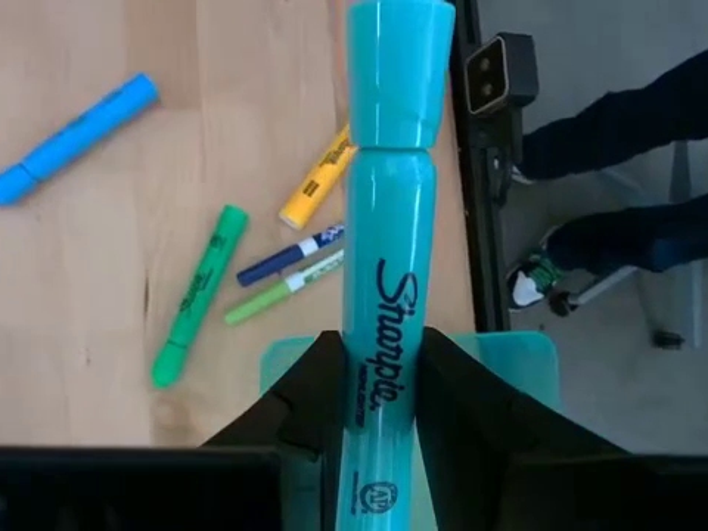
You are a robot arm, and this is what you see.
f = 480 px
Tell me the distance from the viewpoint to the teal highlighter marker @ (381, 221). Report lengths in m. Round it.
About 0.08 meters.

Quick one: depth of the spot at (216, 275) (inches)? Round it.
Approximately 12 inches.

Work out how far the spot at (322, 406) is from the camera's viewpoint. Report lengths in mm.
I'd estimate 69 millimeters.

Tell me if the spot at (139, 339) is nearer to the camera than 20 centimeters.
No

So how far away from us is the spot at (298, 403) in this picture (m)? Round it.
The spot at (298, 403) sits about 0.07 meters away.

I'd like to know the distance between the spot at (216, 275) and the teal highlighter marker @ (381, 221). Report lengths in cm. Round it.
Roughly 23 centimeters in a straight line.

